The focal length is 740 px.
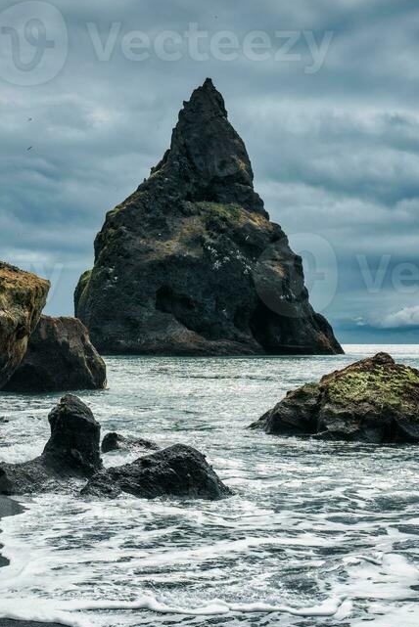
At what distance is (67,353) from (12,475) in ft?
50.4

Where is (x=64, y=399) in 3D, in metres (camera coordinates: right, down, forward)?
(-1.78, 1.06, 9.10)

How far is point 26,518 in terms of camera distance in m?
6.68

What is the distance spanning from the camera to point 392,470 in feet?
32.2

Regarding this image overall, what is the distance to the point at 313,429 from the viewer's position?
44.4 feet

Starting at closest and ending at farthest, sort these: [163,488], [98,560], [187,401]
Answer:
[98,560] < [163,488] < [187,401]

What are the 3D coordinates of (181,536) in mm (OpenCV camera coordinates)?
(-229, 1834, 6129)

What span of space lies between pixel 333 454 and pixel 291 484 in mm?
2874

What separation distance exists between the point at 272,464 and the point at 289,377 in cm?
2555

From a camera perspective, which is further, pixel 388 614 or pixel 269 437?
pixel 269 437

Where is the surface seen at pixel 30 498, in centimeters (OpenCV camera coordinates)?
(-183, 190, 764)

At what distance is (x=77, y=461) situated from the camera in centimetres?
875

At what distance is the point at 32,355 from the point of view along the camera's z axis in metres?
22.2

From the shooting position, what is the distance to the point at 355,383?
45.4ft

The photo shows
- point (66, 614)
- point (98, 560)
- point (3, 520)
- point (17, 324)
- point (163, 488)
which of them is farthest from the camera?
point (17, 324)

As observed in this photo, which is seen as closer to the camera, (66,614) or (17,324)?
(66,614)

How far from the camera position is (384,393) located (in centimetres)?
1347

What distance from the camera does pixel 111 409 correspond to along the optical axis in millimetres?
17991

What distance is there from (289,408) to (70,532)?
26.5 feet

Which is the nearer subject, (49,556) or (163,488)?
(49,556)

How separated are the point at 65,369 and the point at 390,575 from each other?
740 inches

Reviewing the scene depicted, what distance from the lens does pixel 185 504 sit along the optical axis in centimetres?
753

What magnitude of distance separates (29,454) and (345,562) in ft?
20.9
